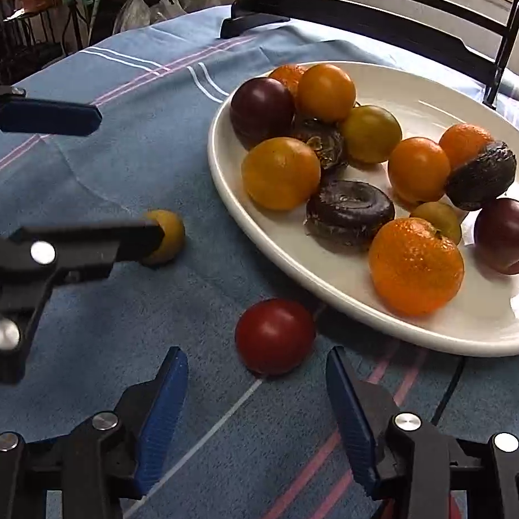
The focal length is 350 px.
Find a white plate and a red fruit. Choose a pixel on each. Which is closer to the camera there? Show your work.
White plate: pixel (498, 314), depth ≈ 14.3 cm
Red fruit: pixel (276, 332), depth ≈ 12.1 cm
Compare the depths: 12.1 < 14.3
Closer: red fruit
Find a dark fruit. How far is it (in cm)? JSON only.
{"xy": [508, 230], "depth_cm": 13.8}
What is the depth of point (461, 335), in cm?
12.9
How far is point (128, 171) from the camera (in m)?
0.205
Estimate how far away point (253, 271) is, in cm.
16.5
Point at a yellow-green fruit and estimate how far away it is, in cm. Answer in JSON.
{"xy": [370, 131], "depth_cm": 18.5}
